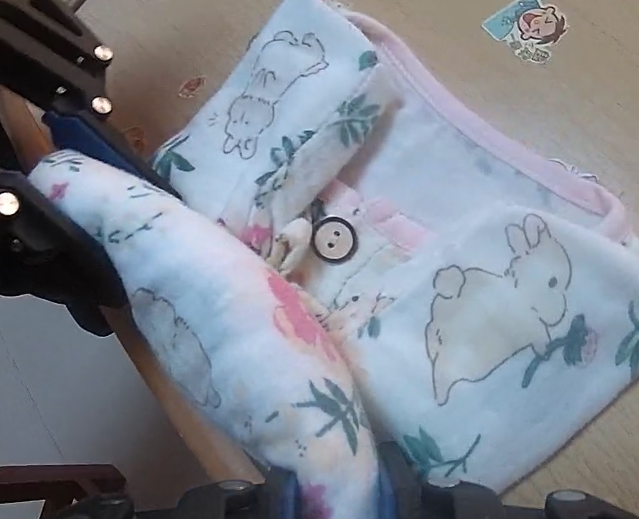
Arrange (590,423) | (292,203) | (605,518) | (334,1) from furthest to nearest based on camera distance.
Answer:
(334,1), (292,203), (590,423), (605,518)

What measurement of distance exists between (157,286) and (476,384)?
0.328ft

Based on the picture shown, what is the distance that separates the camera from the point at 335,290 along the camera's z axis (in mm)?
195

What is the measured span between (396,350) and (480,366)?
0.03 meters

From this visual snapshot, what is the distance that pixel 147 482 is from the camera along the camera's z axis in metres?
0.79

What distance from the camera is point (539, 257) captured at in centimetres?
16.5

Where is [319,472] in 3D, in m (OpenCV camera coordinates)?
(0.000, 0.048, 0.124)

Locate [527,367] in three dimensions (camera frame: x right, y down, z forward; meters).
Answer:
(0.063, 0.032, 0.165)

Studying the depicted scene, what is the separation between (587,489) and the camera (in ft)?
0.52

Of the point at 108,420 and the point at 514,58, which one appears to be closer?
the point at 514,58

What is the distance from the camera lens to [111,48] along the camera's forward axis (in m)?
0.31

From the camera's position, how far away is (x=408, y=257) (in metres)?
0.18

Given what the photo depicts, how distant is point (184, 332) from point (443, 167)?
0.10 meters

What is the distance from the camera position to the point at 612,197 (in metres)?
0.16

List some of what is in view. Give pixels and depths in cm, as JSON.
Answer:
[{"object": "dark-rimmed button", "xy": [334, 241], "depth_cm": 20.0}, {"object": "garment", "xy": [500, 300], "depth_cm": 16.8}, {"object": "strip", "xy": [224, 314], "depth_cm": 15.4}]

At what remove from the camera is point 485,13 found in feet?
0.72

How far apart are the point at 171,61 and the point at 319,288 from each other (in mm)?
163

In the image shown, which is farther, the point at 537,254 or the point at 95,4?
the point at 95,4
